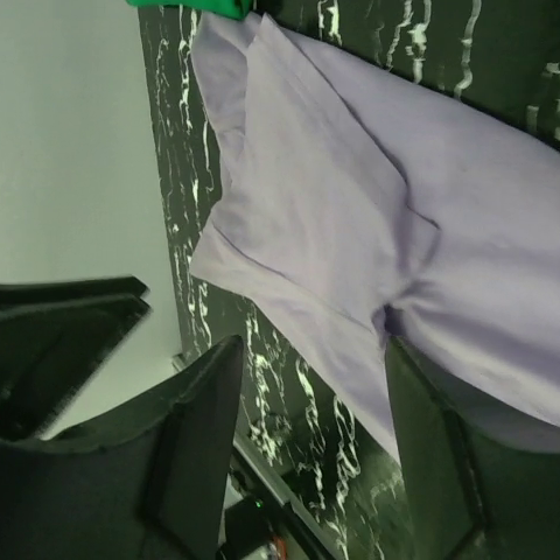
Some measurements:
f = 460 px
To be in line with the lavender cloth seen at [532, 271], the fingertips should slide 4 inches to the right.
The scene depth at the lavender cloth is 8 inches.
